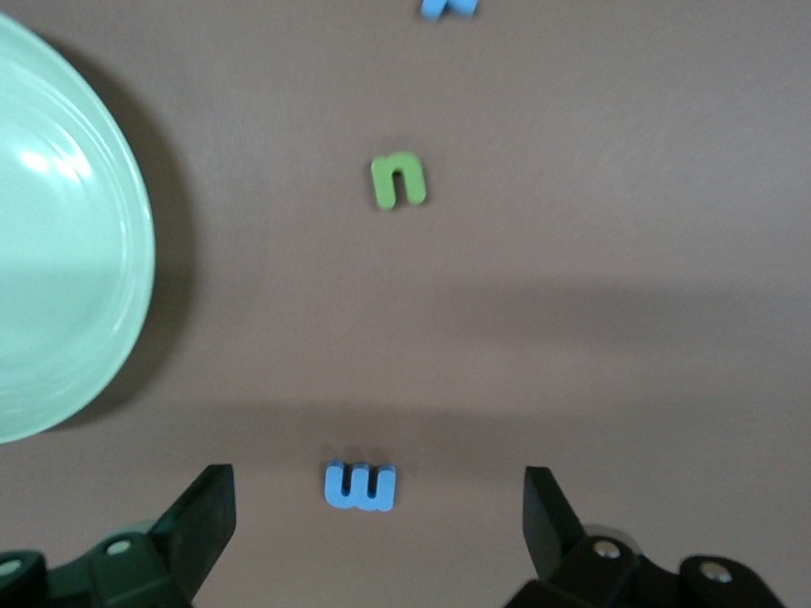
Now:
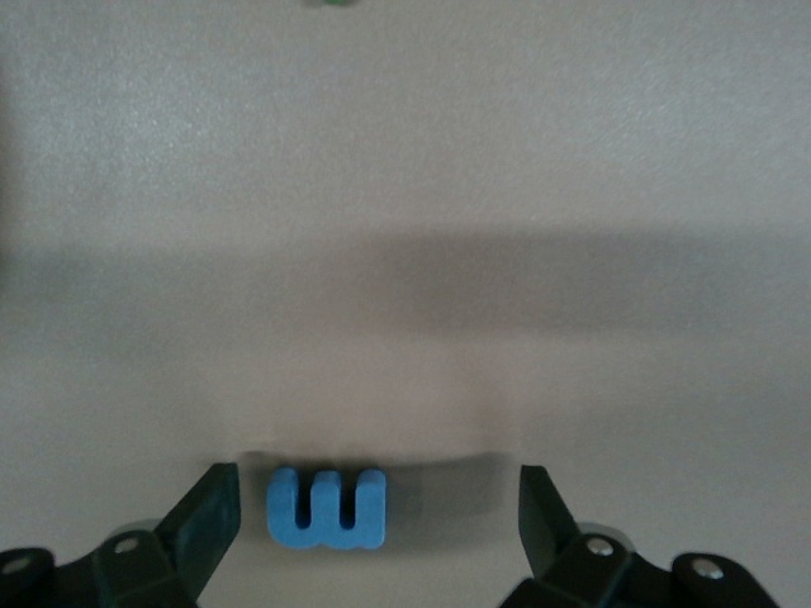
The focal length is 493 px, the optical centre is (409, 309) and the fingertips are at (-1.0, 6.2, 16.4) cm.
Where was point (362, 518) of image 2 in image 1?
[380, 491]
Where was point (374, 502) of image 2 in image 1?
[388, 482]
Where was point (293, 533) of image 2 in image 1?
[339, 498]
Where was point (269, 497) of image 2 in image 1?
[327, 473]
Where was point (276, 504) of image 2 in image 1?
[331, 478]
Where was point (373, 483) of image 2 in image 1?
[388, 470]
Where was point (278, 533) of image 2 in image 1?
[330, 497]
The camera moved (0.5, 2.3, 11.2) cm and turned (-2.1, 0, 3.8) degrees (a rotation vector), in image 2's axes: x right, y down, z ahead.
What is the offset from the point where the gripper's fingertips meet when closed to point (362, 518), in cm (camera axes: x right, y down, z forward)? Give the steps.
In image 1: (380, 491)
Lens distortion: small
Corrected for the turn = (380, 491) rotated by (2.1, 0, -3.8) degrees = (392, 472)
Parallax in y = 472 − 518 = -46 px
Pixels from centre = 472 − 309 = 163 px
Depth = (focal length × move down − pixels from centre × move ahead) ÷ parallax = (493 × 2.3 − 163 × 11.2) ÷ (-46) = (1133.9 − 1825.6) ÷ (-46) = -691.7 ÷ (-46) = 15.0 cm
Right of the camera = (x − centre x) × depth ÷ focal length = (362 − 409) × 15.0 ÷ 493 = -1.4 cm
Down from the camera = (y − centre y) × depth ÷ focal length = (518 − 309) × 15.0 ÷ 493 = 6.4 cm
From the fingertips = (right, down, depth) − fingertips = (-1.4, 6.4, 15.0) − (-1.0, 6.2, 16.4) = (-0.4, 0.2, -1.4) cm
Is that point where the fingertips would close? yes
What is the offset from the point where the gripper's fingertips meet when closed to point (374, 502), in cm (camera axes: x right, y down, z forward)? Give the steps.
In image 1: (388, 482)
Lens distortion: small
Corrected for the turn = (388, 482) rotated by (2.1, 0, -3.8) degrees = (399, 463)
Parallax in y = 463 − 502 = -39 px
Pixels from centre = 463 − 309 = 154 px
Depth = (focal length × move down − pixels from centre × move ahead) ÷ parallax = (493 × 2.3 − 154 × 11.2) ÷ (-39) = (1133.9 − 1724.8) ÷ (-39) = -590.9 ÷ (-39) = 15.2 cm
Right of the camera = (x − centre x) × depth ÷ focal length = (374 − 409) × 15.2 ÷ 493 = -1.1 cm
Down from the camera = (y − centre y) × depth ÷ focal length = (502 − 309) × 15.2 ÷ 493 = 6.0 cm
From the fingertips = (right, down, depth) − fingertips = (-1.1, 6.0, 15.2) − (-1.0, 6.2, 16.4) = (-0.1, -0.2, -1.2) cm
Is that point where the fingertips would close? yes
